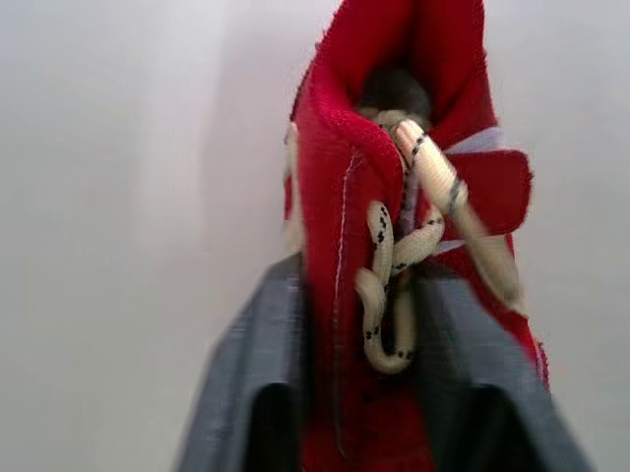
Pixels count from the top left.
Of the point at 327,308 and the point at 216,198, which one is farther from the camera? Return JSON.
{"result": "point at 216,198"}
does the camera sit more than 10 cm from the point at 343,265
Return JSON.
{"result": false}
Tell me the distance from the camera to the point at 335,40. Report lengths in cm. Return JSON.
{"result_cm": 8.9}
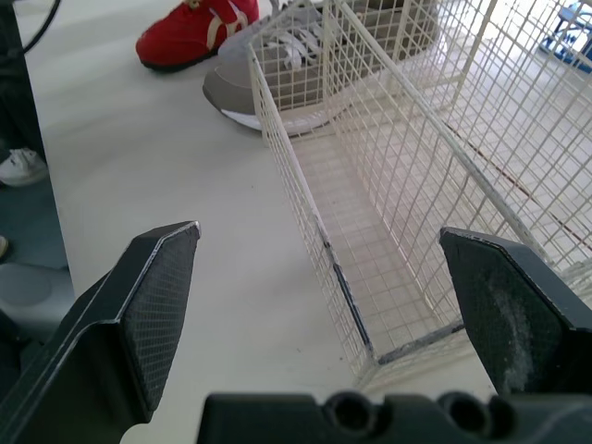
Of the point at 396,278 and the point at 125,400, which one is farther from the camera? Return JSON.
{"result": "point at 396,278"}
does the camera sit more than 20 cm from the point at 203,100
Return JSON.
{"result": true}
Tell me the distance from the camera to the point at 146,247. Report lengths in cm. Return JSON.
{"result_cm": 7.4}
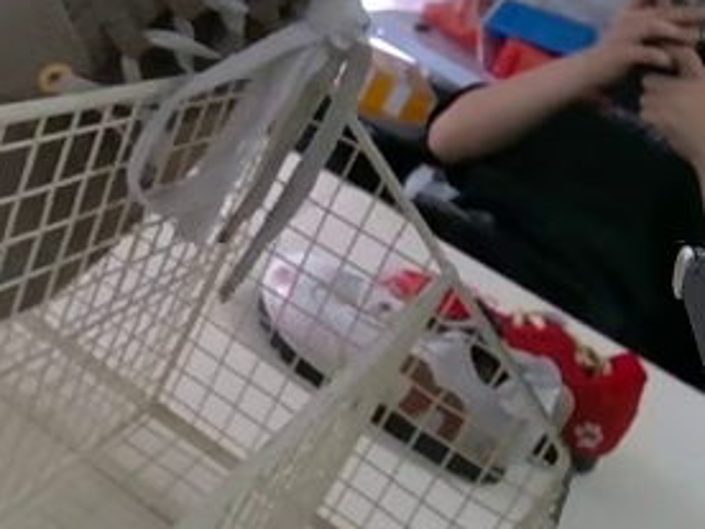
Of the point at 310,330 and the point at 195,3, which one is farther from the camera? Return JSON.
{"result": "point at 310,330"}
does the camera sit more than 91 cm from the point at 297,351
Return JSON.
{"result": false}
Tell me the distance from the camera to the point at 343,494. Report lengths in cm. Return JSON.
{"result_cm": 43.3}
